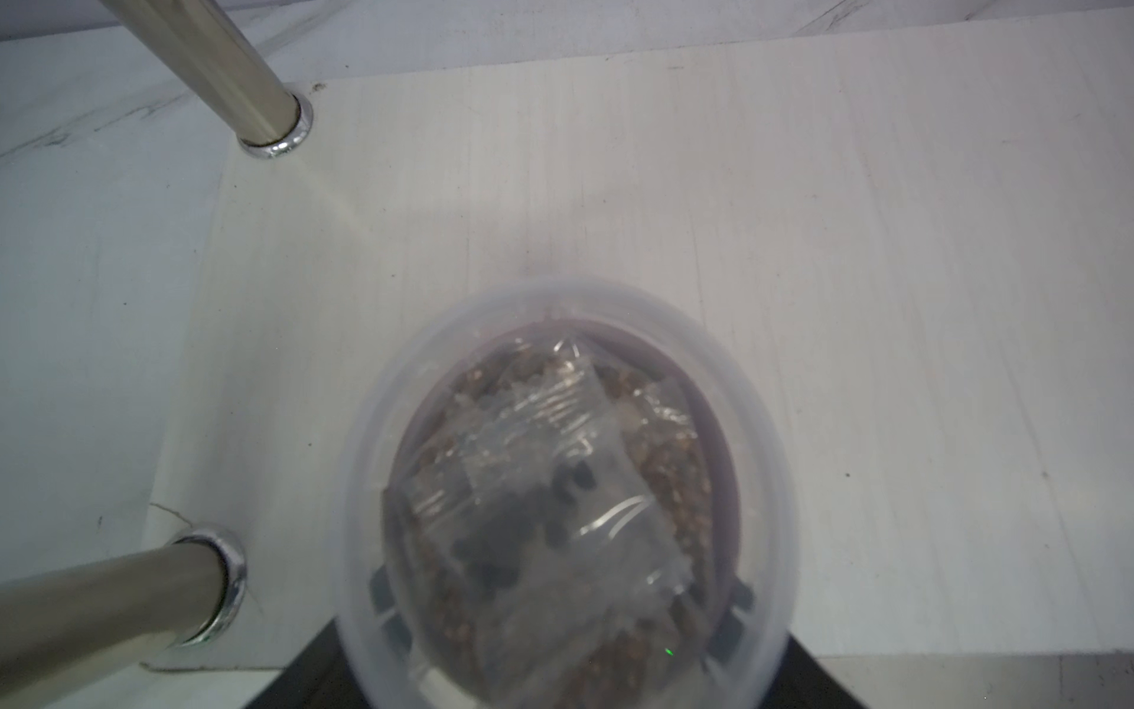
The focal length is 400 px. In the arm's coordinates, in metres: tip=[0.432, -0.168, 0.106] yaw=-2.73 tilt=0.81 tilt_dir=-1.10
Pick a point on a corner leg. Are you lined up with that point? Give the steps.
Corner leg: at (246, 93)
Where the gripper would land if lowered straight down: (562, 562)
Gap right in the picture: about -0.109 m
Gap up in the picture: about 0.143 m
Picture right, in the arm's axes = (cos(yaw), sin(yaw)) = (cos(-2.73), sin(-2.73)) = (-0.916, -0.400)
Picture up, in the arm's axes = (-sin(yaw), cos(yaw)) = (0.400, -0.916)
Move = gap right * picture right + gap up * picture up = -0.109 * (-0.916, -0.400) + 0.143 * (0.400, -0.916) = (0.157, -0.087) m
Target = tip + move = (0.432, -0.168) + (0.157, -0.087) = (0.589, -0.255) m
Distance to move = sqrt(0.157^2 + (-0.087)^2) = 0.179 m
Lined up (within 0.02 m)? 0.179 >= 0.02, so no
